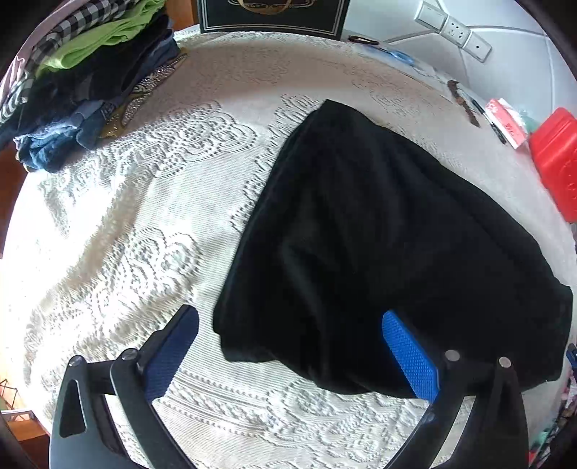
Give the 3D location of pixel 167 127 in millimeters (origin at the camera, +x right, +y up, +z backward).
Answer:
(-109, 109, -162)

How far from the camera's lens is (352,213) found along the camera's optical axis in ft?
0.46

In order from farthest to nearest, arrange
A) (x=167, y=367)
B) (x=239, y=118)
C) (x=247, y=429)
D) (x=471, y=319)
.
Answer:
1. (x=239, y=118)
2. (x=471, y=319)
3. (x=247, y=429)
4. (x=167, y=367)

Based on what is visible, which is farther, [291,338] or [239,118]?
[239,118]

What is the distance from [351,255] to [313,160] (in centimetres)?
7.2

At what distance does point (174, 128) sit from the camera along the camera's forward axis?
0.16 metres

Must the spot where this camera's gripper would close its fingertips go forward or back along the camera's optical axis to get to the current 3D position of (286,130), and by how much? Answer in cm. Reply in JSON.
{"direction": "forward", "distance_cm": 3.9}

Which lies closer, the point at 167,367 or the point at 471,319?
the point at 167,367

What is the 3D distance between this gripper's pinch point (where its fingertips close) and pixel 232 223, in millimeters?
62

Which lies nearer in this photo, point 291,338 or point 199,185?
point 291,338

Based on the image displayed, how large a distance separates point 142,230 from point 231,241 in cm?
6.6

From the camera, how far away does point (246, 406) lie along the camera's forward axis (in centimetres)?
10.6

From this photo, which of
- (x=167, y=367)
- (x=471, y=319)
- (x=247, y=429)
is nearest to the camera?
(x=167, y=367)

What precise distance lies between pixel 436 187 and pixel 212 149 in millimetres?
186

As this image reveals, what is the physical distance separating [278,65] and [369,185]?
20.0 cm

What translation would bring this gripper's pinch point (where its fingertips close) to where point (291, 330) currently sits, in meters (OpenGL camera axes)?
(0.002, -0.010, 0.016)

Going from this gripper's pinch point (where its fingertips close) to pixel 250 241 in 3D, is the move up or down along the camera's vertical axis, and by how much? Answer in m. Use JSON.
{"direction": "up", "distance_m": 0.038}

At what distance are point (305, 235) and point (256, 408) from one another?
4.29 inches

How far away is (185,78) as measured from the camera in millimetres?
188

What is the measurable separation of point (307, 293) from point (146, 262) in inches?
4.10

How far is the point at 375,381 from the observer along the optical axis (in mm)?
107

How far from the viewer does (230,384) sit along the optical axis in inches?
4.29

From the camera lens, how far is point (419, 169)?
159mm

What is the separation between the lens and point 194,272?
0.13 metres

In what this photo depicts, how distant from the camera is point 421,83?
0.24 metres

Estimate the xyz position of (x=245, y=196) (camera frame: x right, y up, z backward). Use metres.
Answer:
(-0.029, 0.035, -0.146)

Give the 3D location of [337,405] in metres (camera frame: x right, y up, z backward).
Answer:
(0.030, -0.096, -0.109)
